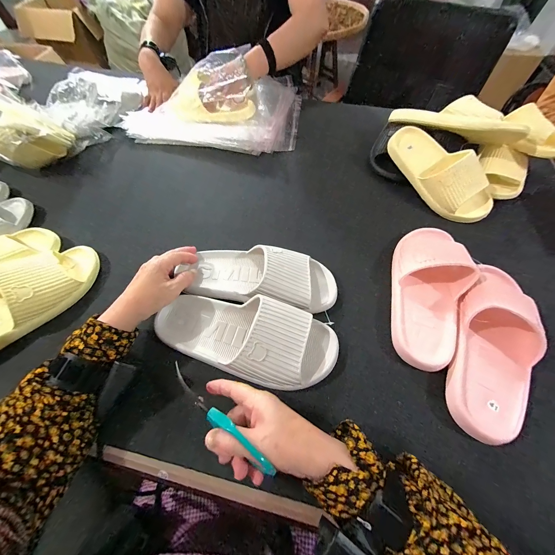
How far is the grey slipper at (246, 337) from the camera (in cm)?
32.5
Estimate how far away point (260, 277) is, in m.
0.341
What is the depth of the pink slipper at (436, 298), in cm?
36.7
